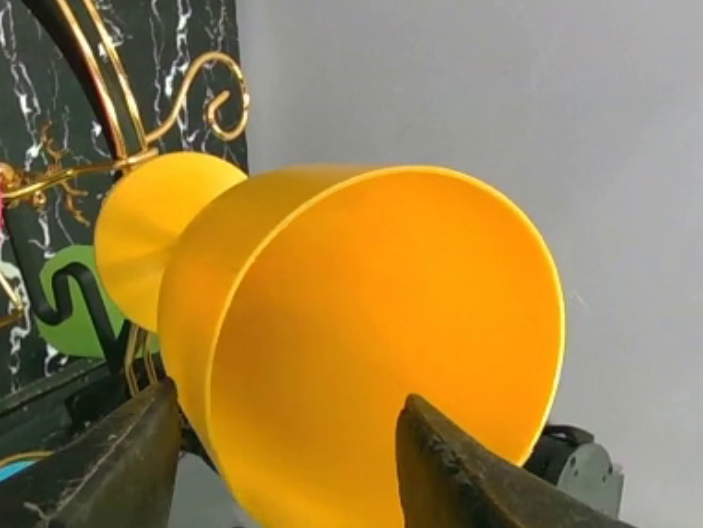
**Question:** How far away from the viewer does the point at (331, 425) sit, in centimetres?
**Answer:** It's roughly 18.8 cm from the lens.

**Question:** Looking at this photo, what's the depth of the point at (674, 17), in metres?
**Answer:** It's about 0.704 m away.

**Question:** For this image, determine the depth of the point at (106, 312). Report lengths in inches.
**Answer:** The camera is 13.8 in from the point at (106, 312).

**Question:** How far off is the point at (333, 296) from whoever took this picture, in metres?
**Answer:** 0.208 m or so.

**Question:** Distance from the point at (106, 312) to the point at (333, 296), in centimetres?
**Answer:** 18.4 cm

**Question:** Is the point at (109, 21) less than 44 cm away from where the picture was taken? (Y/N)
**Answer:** N.

